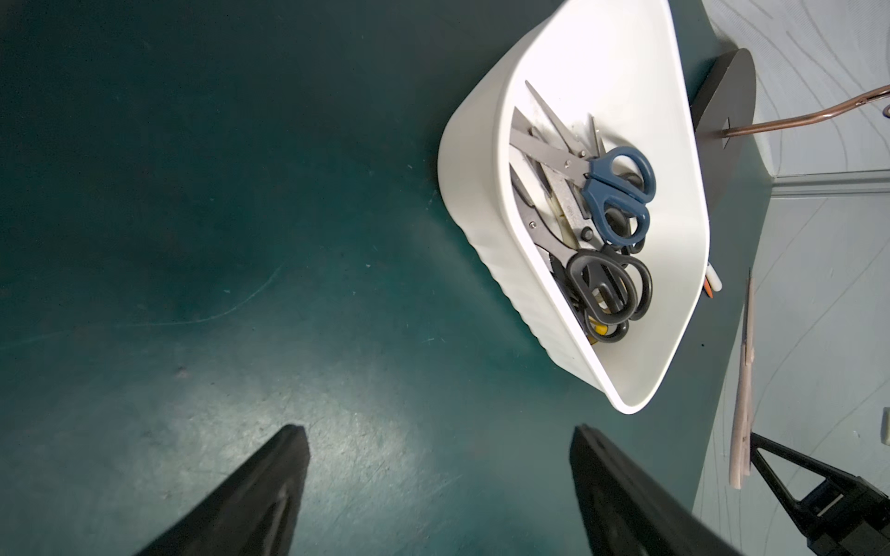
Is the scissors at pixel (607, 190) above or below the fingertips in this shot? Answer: Above.
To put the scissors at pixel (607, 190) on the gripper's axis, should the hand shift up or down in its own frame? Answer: Up.
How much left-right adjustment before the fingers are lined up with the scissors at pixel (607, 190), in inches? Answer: Right by 4.4 in.
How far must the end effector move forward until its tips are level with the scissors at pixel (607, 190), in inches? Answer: 5.7 in.
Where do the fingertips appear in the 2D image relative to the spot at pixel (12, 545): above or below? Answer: Above.
